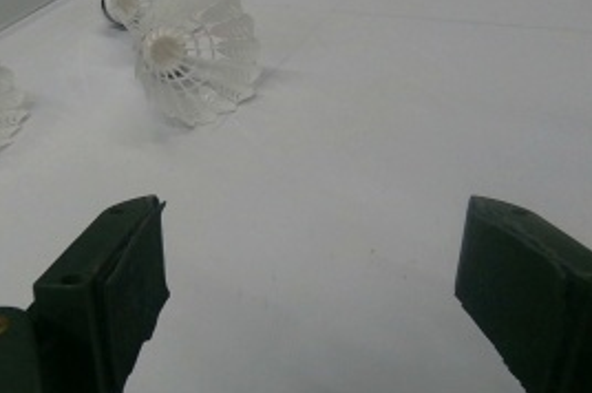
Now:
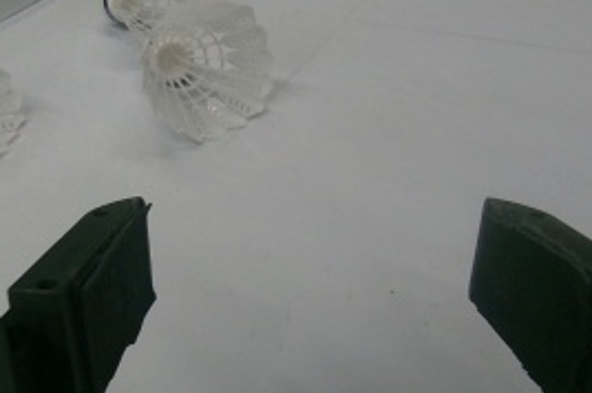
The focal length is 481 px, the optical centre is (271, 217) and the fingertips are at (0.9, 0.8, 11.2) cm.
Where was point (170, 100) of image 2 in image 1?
[163, 89]
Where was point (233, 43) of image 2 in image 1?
[222, 32]
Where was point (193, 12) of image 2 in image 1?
[183, 4]
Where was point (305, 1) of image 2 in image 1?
out of view
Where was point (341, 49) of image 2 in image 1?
[329, 38]
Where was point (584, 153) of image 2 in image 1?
[568, 138]
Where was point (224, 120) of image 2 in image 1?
[215, 105]
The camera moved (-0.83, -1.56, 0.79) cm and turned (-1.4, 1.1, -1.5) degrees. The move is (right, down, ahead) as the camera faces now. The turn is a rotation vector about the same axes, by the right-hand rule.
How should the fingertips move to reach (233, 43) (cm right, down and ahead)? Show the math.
In image 1: (222, 32)
Lens distortion: small
Without the rotation = (222, 32) rotated by (1.4, -1.1, 1.5) degrees = (217, 17)
Parallax in y = 17 - 43 = -26 px
Pixels from centre = 17 - 217 = -200 px
Depth = (focal length × move down - pixels from centre × move ahead) / parallax = (481 × (-1.56) - (-200) × 0.79) / (-26) = (-750.36 - (-158)) / (-26) = -592.36 / (-26) = 22.8 cm
Right of the camera = (x - centre x) × depth / focal length = (233 - 271) × 22.8 / 481 = -1.8 cm
Down from the camera = (y - centre y) × depth / focal length = (43 - 217) × 22.8 / 481 = -8.2 cm
Offset = (right, down, depth) - fingertips = (-1.8, -8.2, 22.8) - (0.9, 0.8, 11.2) = (-2.7, -9.0, 11.6) cm
Between the fingers? no
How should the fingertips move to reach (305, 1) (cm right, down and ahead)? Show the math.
In image 1: out of view, so can't triangulate
Estimated depth ≈ 32.0 cm
Right of the camera = (x - centre x) × depth / focal length = (305 - 271) × 32.0 / 481 = 2.3 cm
Down from the camera = (y - centre y) × depth / focal length = (1 - 217) × 32.0 / 481 = -14.4 cm
Offset = (right, down, depth) - fingertips = (2.3, -14.4, 32.0) - (0.9, 0.8, 11.2) = (1.4, -15.2, 20.8) cm
Between the fingers? no
